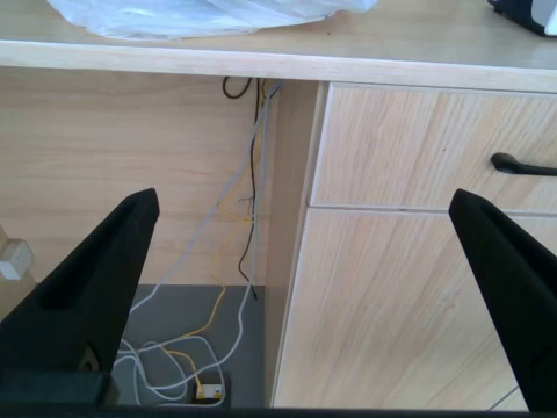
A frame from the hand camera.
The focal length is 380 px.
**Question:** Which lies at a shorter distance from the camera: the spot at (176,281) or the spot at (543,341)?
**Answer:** The spot at (543,341)

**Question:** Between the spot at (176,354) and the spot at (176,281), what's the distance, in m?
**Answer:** Approximately 0.245 m

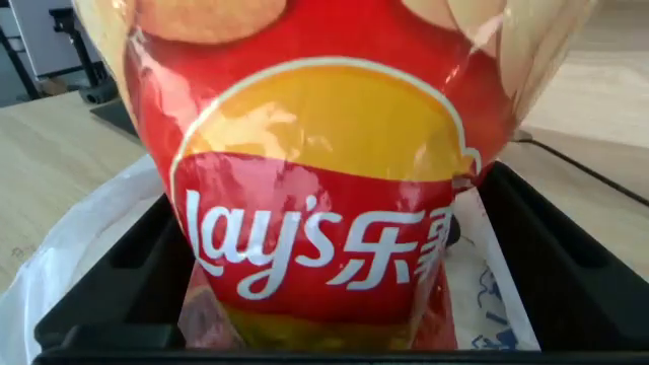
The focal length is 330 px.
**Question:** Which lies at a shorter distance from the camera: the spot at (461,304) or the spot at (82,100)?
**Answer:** The spot at (461,304)

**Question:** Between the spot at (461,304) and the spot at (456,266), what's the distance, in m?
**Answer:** Approximately 0.028 m

